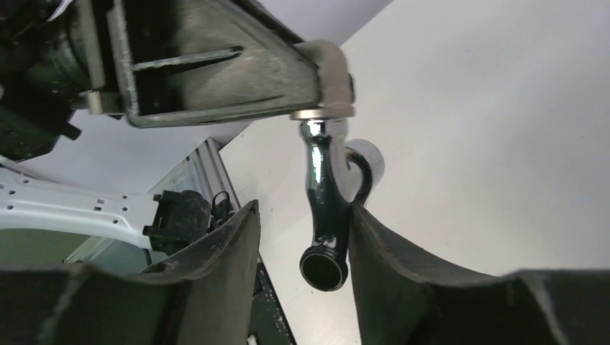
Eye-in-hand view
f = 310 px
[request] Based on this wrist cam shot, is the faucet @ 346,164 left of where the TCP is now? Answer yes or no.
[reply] No
